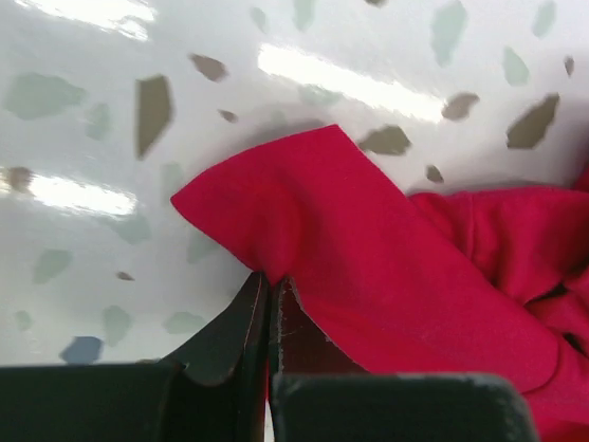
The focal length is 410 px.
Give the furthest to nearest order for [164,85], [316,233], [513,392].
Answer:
1. [316,233]
2. [164,85]
3. [513,392]

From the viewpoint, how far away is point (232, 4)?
12.1 centimetres

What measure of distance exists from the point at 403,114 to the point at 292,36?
0.046 meters

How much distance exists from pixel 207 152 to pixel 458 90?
3.51 inches

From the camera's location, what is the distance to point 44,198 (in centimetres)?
13.0

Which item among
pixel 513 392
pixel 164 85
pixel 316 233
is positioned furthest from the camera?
pixel 316 233

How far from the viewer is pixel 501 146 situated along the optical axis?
153mm

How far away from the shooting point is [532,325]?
160mm

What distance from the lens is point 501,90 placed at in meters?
0.145

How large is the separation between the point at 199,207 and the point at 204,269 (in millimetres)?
24

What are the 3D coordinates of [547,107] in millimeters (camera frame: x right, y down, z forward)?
(94, -42, 151)

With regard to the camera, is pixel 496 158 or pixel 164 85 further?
pixel 496 158

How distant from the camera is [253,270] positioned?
0.152m

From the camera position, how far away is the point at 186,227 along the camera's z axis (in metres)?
0.142

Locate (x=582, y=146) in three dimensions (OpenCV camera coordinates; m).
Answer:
(0.113, -0.029, 0.159)

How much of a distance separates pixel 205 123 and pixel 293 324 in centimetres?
7.1

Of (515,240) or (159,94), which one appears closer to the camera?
(159,94)

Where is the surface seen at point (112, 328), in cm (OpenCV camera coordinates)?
(-6.6, 3.9, 15.0)

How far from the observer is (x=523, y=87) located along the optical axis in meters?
0.147

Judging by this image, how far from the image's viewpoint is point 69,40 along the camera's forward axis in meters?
0.117

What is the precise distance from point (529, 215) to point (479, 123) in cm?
3.9

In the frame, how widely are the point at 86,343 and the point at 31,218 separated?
1.97 inches
